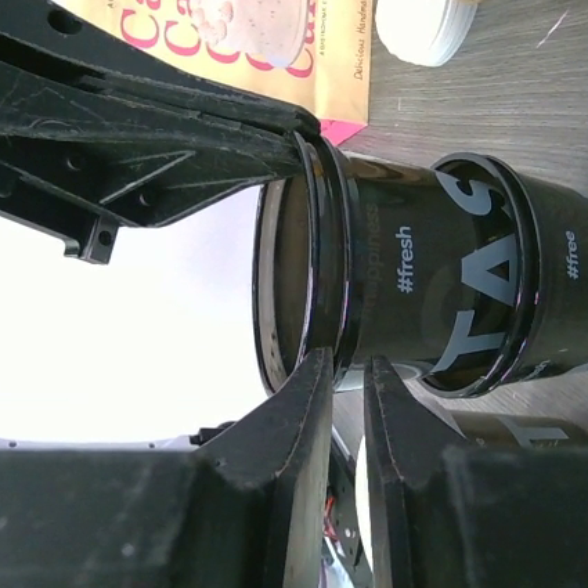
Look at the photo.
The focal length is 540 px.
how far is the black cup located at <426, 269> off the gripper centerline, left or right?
2.3cm to the right, roughly.

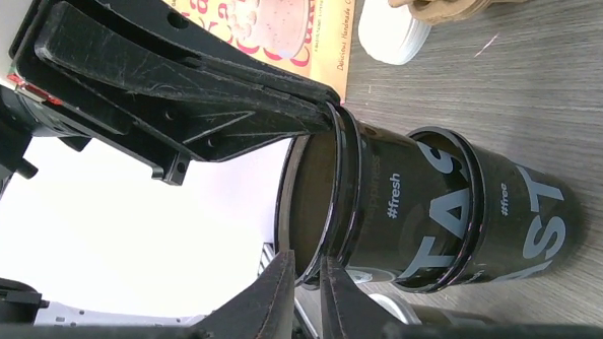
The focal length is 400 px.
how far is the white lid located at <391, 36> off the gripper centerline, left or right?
7.9cm to the right, roughly.

